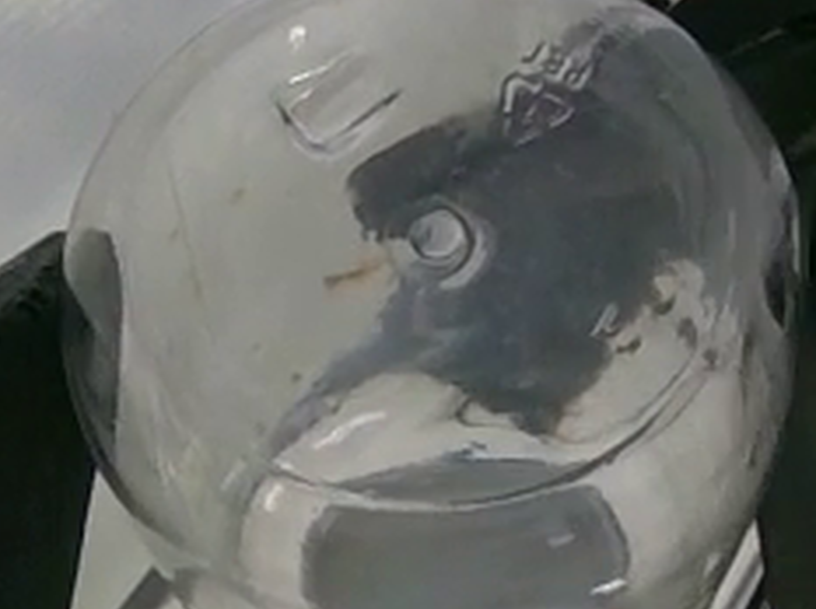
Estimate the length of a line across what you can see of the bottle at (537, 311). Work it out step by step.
Real span ≈ 7.1 cm
Endpoints: (155, 554), (779, 158)
Apparent span = sqrt((779 - 155)^2 + (554 - 158)^2) = 739 px
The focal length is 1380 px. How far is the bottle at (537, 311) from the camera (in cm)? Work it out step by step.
Distance = focal length * real span / apparent span = 1380 * 7.1 / 739 = 13.3 cm
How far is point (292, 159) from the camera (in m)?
0.136
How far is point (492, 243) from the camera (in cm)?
13.2
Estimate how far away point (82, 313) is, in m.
0.127
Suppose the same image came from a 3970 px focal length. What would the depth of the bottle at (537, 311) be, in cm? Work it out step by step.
Distance = focal length * real span / apparent span = 3970 * 7.1 / 739 = 38.1 cm
